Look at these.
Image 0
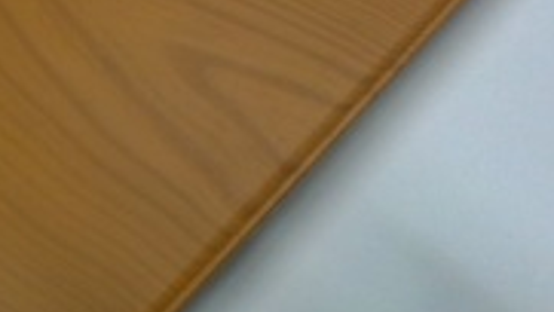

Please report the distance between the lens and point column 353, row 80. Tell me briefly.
Estimated at 213 mm.
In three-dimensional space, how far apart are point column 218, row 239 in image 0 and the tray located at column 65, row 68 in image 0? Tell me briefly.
Looks like 78 mm.
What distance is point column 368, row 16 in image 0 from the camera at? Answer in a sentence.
That's 225 mm.
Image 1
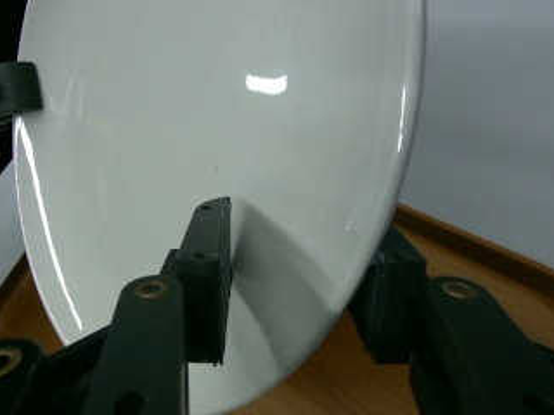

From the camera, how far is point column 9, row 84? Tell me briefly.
Approximately 176 mm.
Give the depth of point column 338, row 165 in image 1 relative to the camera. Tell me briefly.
Roughly 81 mm from the viewpoint.
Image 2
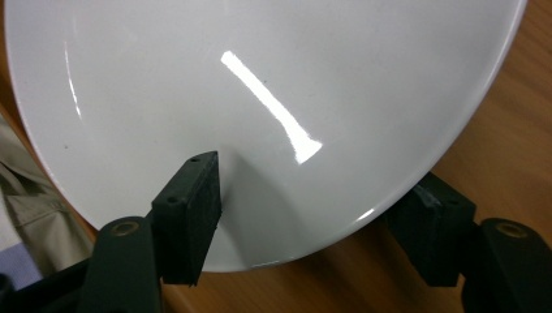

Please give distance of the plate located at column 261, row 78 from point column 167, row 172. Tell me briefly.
About 50 mm.
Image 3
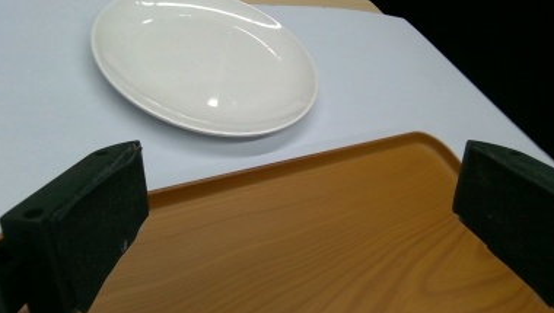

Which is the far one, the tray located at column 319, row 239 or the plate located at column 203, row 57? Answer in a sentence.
The plate is deeper.
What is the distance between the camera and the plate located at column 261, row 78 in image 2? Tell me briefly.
97 mm.
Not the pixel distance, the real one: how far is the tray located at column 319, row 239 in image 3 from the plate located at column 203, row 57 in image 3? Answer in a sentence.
I'd say 194 mm.
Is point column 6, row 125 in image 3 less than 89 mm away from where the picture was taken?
Nope
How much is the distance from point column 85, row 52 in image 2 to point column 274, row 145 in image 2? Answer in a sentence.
It comes to 103 mm.
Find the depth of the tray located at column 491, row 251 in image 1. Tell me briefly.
Estimated at 157 mm.
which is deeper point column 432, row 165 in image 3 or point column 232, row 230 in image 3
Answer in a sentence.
Point column 432, row 165 in image 3 is deeper.
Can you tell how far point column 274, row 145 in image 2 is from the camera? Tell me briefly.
Around 93 mm.
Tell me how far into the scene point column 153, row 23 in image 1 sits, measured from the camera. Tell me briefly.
Close to 144 mm.
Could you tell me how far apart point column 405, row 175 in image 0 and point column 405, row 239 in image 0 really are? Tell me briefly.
Roughly 20 mm in a straight line.
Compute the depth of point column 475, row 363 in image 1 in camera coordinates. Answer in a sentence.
It's 54 mm away.
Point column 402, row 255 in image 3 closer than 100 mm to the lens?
Nope
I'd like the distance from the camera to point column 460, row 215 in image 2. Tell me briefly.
Around 63 mm.
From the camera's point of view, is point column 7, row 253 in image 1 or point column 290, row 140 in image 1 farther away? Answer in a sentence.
The farther one is point column 7, row 253 in image 1.
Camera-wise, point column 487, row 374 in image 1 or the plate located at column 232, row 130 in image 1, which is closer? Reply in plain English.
Point column 487, row 374 in image 1, by the look of it.
